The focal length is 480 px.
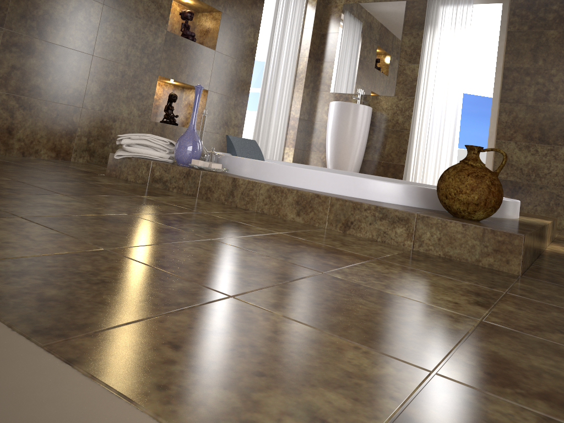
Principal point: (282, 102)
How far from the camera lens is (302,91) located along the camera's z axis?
5517 millimetres

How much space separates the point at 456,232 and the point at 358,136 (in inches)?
132

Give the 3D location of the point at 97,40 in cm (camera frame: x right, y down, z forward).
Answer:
(-124, -41, 321)

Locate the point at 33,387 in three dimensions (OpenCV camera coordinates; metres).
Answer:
(-0.23, 0.26, 0.44)

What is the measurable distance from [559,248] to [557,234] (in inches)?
45.5

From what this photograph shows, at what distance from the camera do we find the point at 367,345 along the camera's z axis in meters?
0.67

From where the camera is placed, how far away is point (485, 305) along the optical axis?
1.01 meters

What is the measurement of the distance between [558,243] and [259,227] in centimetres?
206

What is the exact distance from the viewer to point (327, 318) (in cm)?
76

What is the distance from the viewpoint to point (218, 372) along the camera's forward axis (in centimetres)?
52

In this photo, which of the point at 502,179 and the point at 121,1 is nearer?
the point at 121,1

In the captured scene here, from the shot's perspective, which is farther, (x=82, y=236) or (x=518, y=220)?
(x=518, y=220)

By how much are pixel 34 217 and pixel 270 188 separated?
98 centimetres

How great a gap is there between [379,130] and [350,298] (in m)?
4.35

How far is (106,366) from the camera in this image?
1.63ft

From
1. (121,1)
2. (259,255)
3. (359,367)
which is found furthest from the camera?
(121,1)

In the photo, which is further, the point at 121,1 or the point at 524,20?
the point at 524,20

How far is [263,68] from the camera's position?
576cm

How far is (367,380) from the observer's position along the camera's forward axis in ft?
1.84

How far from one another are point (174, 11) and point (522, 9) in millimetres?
3293

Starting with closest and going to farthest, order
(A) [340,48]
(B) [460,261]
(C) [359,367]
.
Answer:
(C) [359,367]
(B) [460,261]
(A) [340,48]

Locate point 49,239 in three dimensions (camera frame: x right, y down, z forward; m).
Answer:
(-0.48, 0.28, 0.99)

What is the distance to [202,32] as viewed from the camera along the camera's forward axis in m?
4.32
